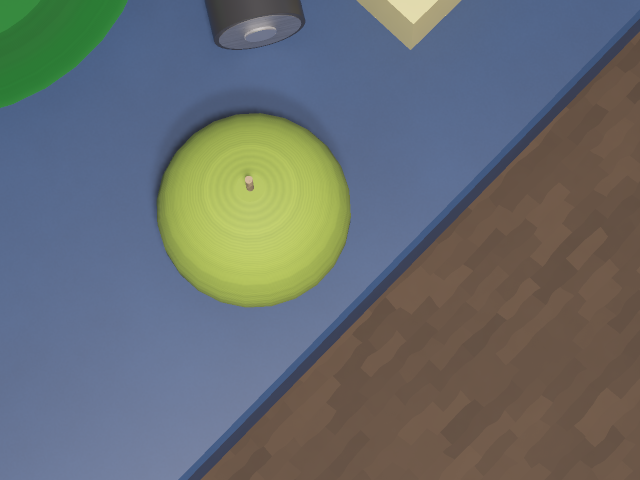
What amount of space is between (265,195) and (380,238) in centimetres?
7.1

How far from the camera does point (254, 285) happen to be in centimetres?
64.1

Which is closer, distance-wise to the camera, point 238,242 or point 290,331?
point 238,242

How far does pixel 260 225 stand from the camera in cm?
63.1

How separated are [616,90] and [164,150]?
0.994m

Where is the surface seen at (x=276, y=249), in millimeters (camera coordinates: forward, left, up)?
(634, 14, -3)

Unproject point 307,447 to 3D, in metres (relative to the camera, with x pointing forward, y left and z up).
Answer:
(1.575, 0.010, -0.166)

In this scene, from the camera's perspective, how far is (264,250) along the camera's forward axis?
633mm

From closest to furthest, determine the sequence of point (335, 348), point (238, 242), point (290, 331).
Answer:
point (238, 242)
point (290, 331)
point (335, 348)

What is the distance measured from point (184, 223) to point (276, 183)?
33mm

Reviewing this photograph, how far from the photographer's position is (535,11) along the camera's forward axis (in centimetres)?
70.9

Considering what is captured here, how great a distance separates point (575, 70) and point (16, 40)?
200 mm

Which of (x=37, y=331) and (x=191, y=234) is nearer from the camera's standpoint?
(x=191, y=234)

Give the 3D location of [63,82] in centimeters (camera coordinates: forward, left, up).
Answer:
(70.4, 9.2, 5.6)

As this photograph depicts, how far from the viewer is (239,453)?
5.165 feet

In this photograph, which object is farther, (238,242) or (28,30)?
(28,30)

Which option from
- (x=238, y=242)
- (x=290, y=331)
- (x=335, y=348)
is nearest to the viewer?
(x=238, y=242)

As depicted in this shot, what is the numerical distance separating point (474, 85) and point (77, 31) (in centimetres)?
14.2

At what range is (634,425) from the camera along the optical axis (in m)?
1.576

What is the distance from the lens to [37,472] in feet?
2.206

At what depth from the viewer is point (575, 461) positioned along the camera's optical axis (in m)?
1.570

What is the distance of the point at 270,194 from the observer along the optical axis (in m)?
0.632
